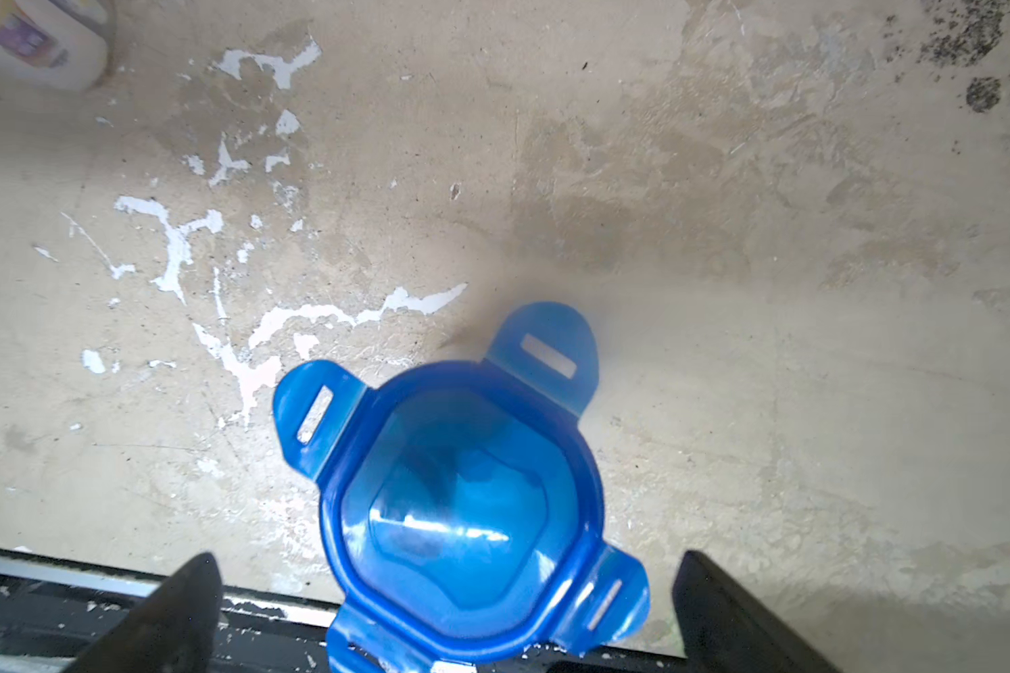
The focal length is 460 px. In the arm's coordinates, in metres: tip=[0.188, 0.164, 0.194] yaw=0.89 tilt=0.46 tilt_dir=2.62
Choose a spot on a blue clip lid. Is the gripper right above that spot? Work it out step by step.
Blue clip lid: pixel (459, 506)
Spot straight below the gripper: (457, 502)
Gap right in the picture ~ 0.000 m
Gap up in the picture ~ -0.002 m
Picture right, in the arm's axes = (cos(yaw), sin(yaw)) = (cos(0.89), sin(0.89)) = (0.629, 0.777)
Picture up, in the arm's axes = (-sin(yaw), cos(yaw)) = (-0.777, 0.629)
Move = gap right * picture right + gap up * picture up = 0.000 * (0.629, 0.777) + (-0.002) * (-0.777, 0.629) = (0.002, -0.001) m
New position = tip + move = (0.188, 0.164) + (0.002, -0.001) = (0.190, 0.163) m
Distance to move = sqrt(0.002**2 + (-0.001)**2) = 0.002 m
Lined up (within 0.02 m)? 0.002 < 0.02, so yes
